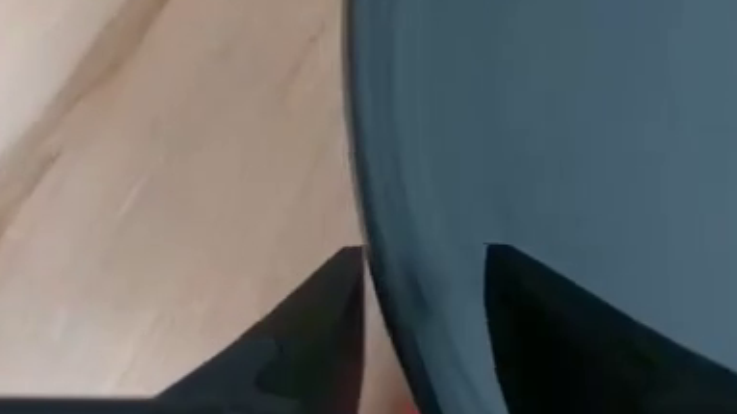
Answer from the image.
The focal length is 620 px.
the matte black round plate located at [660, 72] along-axis offset from the jaw tips: 24mm
the matte black round plate L/R of the jaws: Right
Image vertical correction to aim the fingers at the matte black round plate: Up
